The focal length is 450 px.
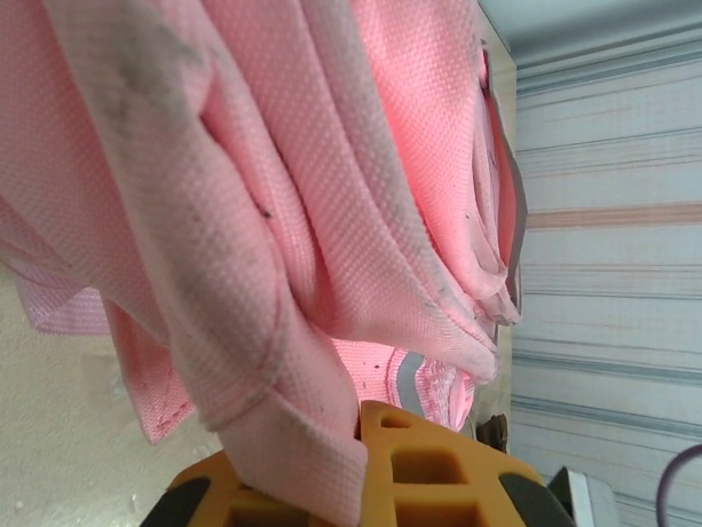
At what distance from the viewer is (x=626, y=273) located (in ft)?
2.142

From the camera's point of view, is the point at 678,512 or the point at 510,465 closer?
the point at 510,465

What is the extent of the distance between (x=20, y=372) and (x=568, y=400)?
2.364 ft

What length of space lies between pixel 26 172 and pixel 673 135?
0.776 meters

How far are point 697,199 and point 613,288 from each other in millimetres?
159

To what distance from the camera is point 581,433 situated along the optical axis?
67.5cm

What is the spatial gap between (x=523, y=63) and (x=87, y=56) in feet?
2.732

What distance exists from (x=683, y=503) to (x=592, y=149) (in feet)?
1.674

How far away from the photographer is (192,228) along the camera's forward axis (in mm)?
52

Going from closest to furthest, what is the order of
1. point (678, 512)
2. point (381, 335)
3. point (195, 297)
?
point (195, 297) < point (381, 335) < point (678, 512)

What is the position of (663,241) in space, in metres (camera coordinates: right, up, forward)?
(0.441, 0.032, 0.630)

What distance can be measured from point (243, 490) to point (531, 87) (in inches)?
32.17

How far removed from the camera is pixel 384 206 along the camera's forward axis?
6.6 centimetres

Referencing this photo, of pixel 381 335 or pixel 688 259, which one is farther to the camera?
pixel 688 259

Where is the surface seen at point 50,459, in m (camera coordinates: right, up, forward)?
(-0.104, -0.068, 0.153)

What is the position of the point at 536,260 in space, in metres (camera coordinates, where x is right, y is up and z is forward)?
(0.299, 0.005, 0.724)

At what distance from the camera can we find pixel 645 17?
65.1 centimetres

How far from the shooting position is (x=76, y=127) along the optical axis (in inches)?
2.24

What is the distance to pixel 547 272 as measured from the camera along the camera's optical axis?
714 millimetres

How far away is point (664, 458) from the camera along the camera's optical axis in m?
0.616

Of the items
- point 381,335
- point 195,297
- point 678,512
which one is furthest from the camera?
point 678,512

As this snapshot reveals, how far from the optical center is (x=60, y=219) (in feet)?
0.204

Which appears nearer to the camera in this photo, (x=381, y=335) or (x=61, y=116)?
(x=61, y=116)
